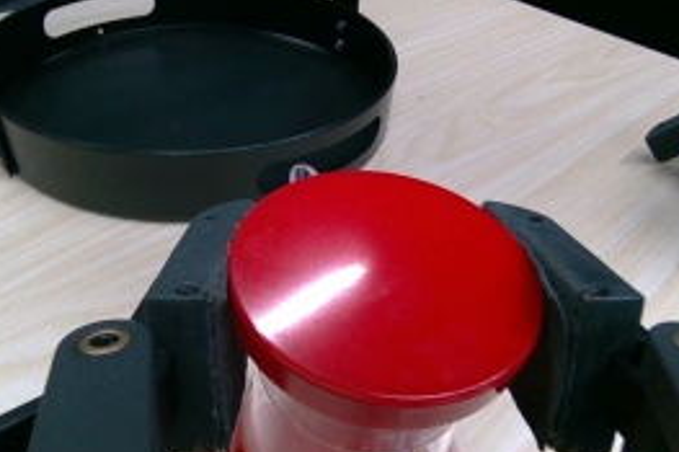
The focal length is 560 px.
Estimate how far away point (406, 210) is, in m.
0.093
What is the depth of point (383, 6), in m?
0.529
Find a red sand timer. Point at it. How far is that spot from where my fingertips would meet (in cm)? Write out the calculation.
Where the fingertips would meet: at (367, 256), depth ≈ 11.4 cm
Red sand timer: at (385, 287), depth ≈ 8.0 cm
Forward = object depth - fingertip depth = 8.0 - 11.4 = -3.4 cm
Right of the fingertips ≈ 0.0 cm
Down from the fingertips ≈ 0.2 cm
Total distance = √(forward² + right² + down²) = √((-3.4)² + 0.0² + 0.2²) = 3.4 cm
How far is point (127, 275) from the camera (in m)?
0.249
